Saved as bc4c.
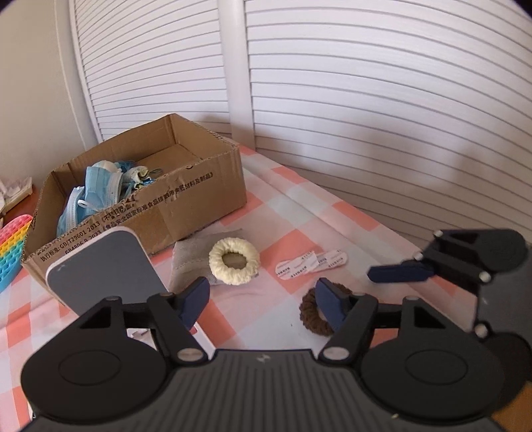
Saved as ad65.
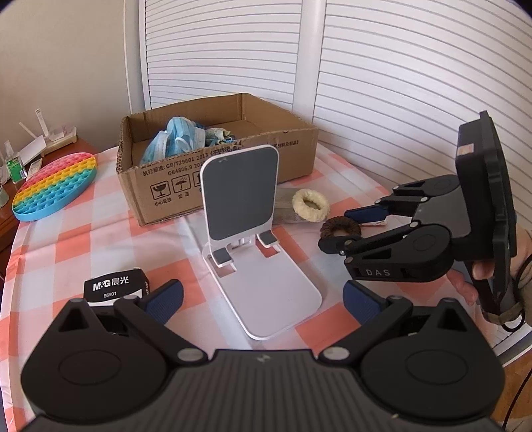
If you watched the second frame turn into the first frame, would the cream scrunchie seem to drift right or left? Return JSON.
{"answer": "left"}
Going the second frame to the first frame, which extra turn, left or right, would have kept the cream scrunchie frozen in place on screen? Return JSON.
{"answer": "left"}
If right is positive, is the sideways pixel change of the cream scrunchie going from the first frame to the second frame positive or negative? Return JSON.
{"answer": "positive"}
